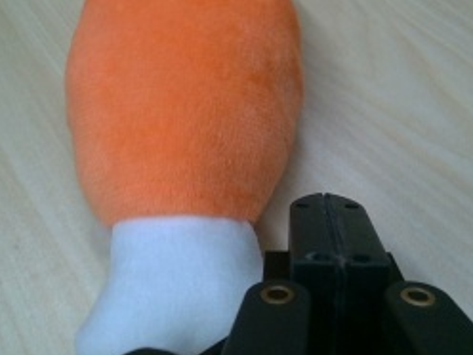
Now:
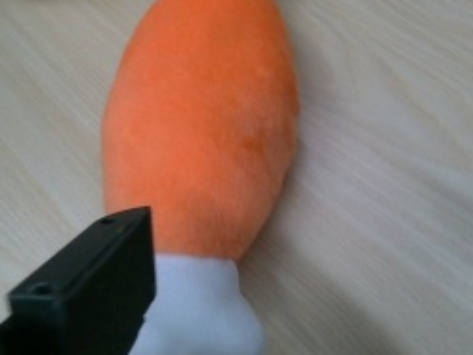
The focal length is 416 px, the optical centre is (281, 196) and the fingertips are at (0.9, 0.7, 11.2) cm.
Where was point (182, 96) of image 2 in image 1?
[169, 24]
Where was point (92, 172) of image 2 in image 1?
[58, 129]
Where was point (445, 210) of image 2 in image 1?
[467, 212]
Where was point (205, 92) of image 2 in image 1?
[198, 18]
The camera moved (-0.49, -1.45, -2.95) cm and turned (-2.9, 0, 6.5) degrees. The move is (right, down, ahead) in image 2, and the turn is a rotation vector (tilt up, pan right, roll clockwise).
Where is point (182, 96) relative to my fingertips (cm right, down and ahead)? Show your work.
Match in image 1: (169, 24)
Lens distortion: small
Without the rotation = (169, 24) rotated by (2.9, 0, -6.5) degrees = (146, 13)
Parallax in y = 13 - 96 = -83 px
Pixels from centre = 13 - 196 = -183 px
Depth = (focal length × move down - pixels from centre × move ahead) / parallax = (416 × (-1.45) - (-183) × (-2.95)) / (-83) = (-603.2 - 539.85) / (-83) = -1143.05 / (-83) = 13.8 cm
Right of the camera = (x - centre x) × depth / focal length = (182 - 281) × 13.8 / 416 = -3.3 cm
Down from the camera = (y - centre y) × depth / focal length = (96 - 196) × 13.8 / 416 = -3.3 cm
Offset = (right, down, depth) - fingertips = (-3.3, -3.3, 13.8) - (0.9, 0.7, 11.2) = (-4.2, -4.0, 2.6) cm
Is that point where the fingertips would close? no
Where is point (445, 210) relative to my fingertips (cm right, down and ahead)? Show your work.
Match in image 1: (467, 212)
Lens distortion: small
Without the rotation = (467, 212) rotated by (2.9, 0, -6.5) degrees = (467, 170)
Parallax in y = 170 - 210 = -40 px
Pixels from centre = 170 - 196 = -26 px
Depth = (focal length × move down - pixels from centre × move ahead) / parallax = (416 × (-1.45) - (-26) × (-2.95)) / (-40) = (-603.2 - 76.7) / (-40) = -679.9 / (-40) = 17.0 cm
Right of the camera = (x - centre x) × depth / focal length = (445 - 281) × 17.0 / 416 = 6.7 cm
Down from the camera = (y - centre y) × depth / focal length = (210 - 196) × 17.0 / 416 = 0.6 cm
Offset = (right, down, depth) - fingertips = (6.7, 0.6, 17.0) - (0.9, 0.7, 11.2) = (5.8, -0.1, 5.8) cm
Is that point where the fingertips would close? no
